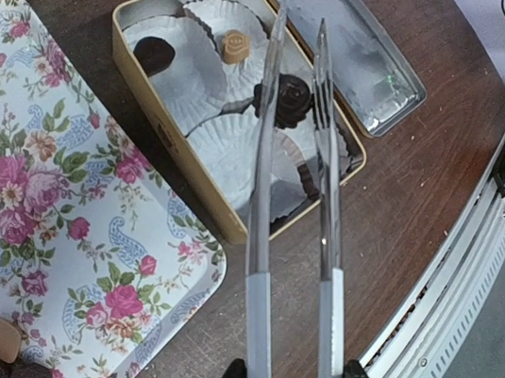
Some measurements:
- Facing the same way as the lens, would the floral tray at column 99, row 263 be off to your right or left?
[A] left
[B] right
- [A] left
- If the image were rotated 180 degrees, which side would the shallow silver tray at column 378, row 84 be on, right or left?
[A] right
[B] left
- [B] left
